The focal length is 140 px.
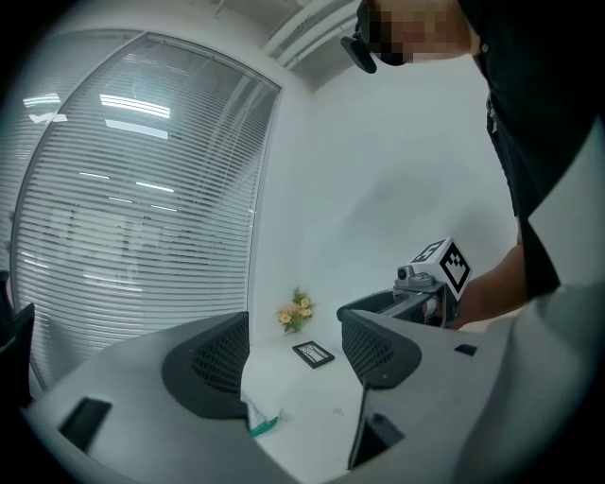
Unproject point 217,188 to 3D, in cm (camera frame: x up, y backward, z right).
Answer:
(23.4, -54.7, -36.5)

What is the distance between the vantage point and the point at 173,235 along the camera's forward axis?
426 mm

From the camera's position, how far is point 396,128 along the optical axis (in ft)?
1.58

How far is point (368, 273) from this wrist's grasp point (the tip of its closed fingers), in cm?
49.7

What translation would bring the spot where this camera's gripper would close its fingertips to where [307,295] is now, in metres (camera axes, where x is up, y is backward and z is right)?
(-0.229, -0.619, 0.023)

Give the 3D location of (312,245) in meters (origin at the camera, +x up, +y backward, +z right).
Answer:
(-0.016, -0.749, 0.056)

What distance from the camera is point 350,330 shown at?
0.268 feet

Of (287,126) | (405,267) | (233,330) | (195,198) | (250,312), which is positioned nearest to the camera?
(233,330)

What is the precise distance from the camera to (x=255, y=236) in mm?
628

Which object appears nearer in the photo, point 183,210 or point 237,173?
point 183,210

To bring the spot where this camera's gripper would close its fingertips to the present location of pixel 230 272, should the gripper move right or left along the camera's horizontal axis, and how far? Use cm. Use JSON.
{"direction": "left", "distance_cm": 31.6}

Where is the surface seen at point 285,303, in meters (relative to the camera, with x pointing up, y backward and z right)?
(-0.320, -0.702, -0.082)

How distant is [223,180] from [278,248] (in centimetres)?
40.9

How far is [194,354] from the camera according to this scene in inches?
1.54

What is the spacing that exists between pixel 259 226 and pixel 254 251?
119 millimetres

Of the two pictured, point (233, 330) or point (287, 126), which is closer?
point (233, 330)

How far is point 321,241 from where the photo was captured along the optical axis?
2.328 feet

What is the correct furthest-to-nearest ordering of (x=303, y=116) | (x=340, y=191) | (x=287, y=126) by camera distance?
(x=303, y=116) > (x=287, y=126) > (x=340, y=191)

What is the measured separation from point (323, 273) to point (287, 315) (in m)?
0.26

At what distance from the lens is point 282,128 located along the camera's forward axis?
758 mm

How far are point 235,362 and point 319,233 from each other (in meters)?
0.69

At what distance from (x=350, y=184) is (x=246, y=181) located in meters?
0.50

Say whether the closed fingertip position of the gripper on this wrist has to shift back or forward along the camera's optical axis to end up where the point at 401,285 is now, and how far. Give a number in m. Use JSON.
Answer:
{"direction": "forward", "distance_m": 0.090}

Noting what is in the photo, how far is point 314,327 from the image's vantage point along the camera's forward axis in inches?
26.45

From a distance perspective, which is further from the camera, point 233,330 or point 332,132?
point 332,132

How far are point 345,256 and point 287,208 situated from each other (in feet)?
1.28

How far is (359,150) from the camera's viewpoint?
0.61 m
